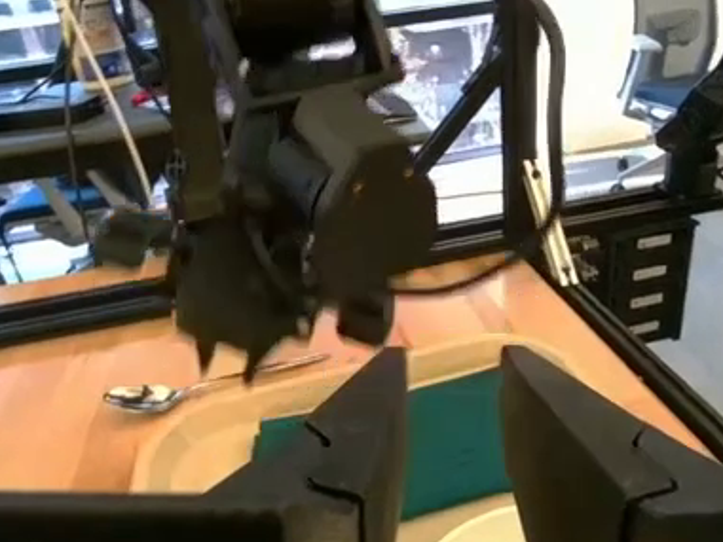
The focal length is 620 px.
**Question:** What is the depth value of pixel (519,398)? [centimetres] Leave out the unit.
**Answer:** 9.6

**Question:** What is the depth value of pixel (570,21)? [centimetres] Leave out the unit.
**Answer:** 278.0

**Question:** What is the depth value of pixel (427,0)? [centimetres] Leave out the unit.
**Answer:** 322.2

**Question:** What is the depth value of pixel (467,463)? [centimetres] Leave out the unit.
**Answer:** 43.9

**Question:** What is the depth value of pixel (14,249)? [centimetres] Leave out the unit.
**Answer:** 234.8

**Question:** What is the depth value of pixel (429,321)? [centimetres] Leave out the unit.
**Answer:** 63.3

